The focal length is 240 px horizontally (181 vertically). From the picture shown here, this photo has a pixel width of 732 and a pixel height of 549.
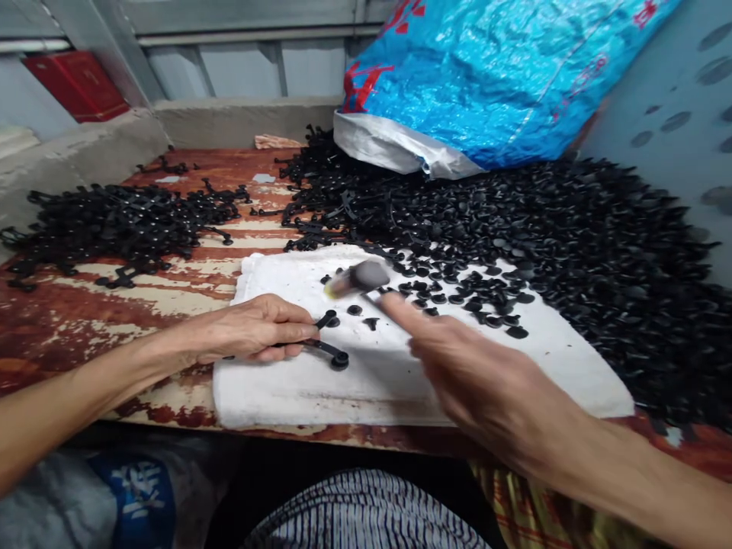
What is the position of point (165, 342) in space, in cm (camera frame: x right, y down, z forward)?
(-12.8, 5.8, 12.9)

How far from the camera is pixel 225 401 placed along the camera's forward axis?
0.184 m

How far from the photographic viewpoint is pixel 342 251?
0.321 metres

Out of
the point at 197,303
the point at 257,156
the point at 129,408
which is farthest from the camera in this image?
the point at 257,156

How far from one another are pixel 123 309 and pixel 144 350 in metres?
0.204

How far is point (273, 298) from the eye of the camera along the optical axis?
0.191m

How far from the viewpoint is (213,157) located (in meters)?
0.568

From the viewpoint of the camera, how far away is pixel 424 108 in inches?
14.48

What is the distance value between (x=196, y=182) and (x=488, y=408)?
673 mm

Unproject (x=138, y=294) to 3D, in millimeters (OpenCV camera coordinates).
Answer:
(-300, 35, 258)

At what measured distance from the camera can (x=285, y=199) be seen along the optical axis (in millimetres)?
455

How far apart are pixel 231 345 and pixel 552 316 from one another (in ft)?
1.046

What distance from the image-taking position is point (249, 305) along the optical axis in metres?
0.173

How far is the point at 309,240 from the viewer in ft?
1.171

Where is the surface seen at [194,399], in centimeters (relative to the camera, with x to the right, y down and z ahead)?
(-15.9, 15.6, 19.2)

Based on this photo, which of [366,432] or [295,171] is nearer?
[366,432]

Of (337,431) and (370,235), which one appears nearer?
(337,431)

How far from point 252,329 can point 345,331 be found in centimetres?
11.1

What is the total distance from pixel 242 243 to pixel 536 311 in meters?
0.398

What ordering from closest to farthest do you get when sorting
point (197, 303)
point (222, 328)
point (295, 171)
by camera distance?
1. point (222, 328)
2. point (197, 303)
3. point (295, 171)

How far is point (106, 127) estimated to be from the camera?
0.416 m

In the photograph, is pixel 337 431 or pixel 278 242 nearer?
pixel 337 431

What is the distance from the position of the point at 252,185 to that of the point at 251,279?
35.6 cm
